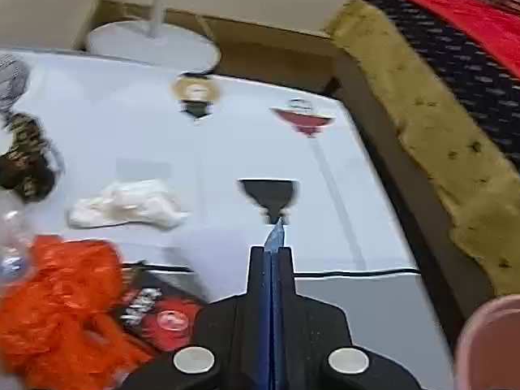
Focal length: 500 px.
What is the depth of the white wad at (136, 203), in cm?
42.2
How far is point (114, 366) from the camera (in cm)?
26.1
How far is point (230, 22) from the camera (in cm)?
167.3
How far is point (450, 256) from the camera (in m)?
0.725
